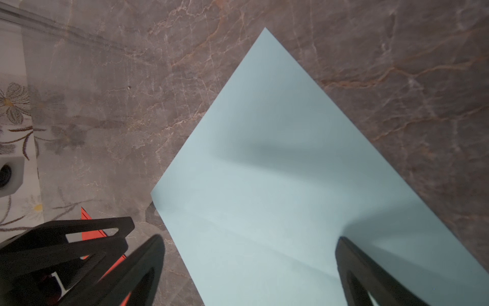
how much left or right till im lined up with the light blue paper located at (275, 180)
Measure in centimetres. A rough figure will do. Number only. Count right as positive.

+2

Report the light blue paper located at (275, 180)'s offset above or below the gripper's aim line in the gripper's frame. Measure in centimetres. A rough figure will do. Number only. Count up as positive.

+2

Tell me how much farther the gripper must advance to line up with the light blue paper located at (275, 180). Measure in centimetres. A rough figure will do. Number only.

3

